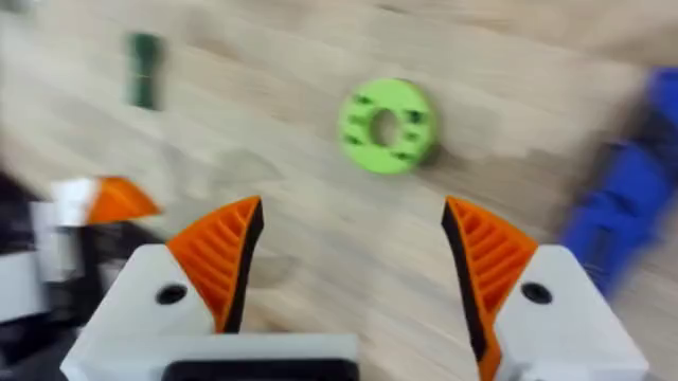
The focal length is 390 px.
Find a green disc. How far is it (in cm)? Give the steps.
Location: (389, 94)
Edge pixels: (387, 78), (387, 173)
Size in pixels = 173 - 78 = 95 px
Physical size: about 8.5 cm
Distance from the camera = focal length * physical size / size in pixels = 390 * 8.5 / 95 = 34.9 cm
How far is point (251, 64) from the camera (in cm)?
43.8
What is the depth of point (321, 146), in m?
0.42
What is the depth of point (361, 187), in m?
0.41
